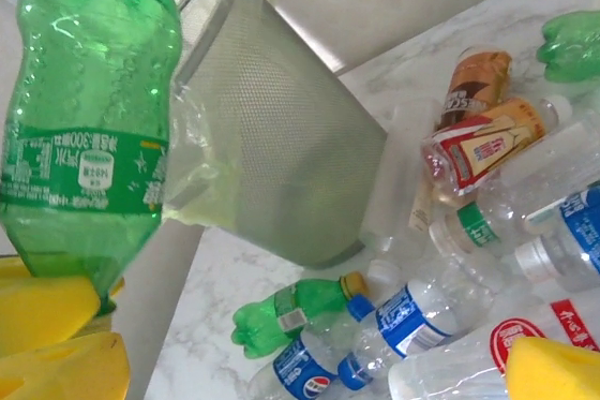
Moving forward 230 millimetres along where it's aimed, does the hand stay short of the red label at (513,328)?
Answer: Nope.
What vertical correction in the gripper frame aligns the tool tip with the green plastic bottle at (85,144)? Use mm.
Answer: up by 25
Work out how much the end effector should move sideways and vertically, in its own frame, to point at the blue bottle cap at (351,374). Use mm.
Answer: right by 31, down by 236
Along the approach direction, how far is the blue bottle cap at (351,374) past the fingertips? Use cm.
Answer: 21.0
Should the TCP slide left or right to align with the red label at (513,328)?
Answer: right
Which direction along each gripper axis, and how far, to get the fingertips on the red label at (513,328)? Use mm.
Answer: right by 133, down by 129, forward by 153
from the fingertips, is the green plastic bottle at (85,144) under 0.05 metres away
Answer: Nope.
